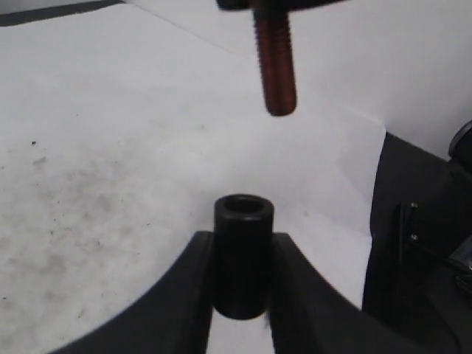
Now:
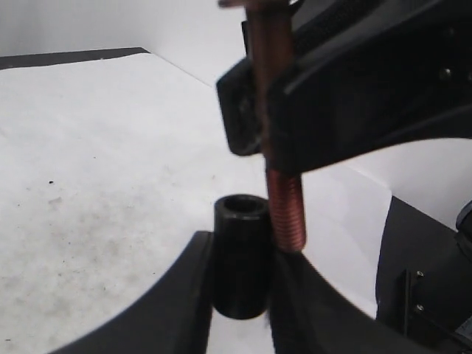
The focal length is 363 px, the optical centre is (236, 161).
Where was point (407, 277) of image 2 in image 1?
[401, 210]
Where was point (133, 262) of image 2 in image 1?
[126, 215]
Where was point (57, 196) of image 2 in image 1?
[41, 156]
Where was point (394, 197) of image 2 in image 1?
[388, 133]
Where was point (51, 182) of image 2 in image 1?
[33, 143]
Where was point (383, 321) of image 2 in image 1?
[378, 253]
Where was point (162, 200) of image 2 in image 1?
[151, 154]
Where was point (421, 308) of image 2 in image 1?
[415, 238]
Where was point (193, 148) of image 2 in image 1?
[180, 99]
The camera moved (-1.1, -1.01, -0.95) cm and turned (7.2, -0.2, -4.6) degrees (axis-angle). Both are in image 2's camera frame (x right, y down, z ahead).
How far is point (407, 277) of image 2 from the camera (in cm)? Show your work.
Match in image 1: (401, 210)
Lens distortion: small
With the camera's turn undone = (401, 210) rotated by (-7.2, 0.2, 4.6) degrees = (401, 271)
Shift in x = 401 - 407 = -6 px, too small to triangulate
Depth by eye ~ 46.8 cm
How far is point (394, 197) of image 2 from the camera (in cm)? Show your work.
Match in image 1: (388, 133)
Lens distortion: small
With the camera's turn undone = (388, 133) rotated by (-7.2, 0.2, 4.6) degrees = (389, 191)
Shift in y = 191 - 197 = -6 px, too small to triangulate
Depth by eye ~ 68.7 cm
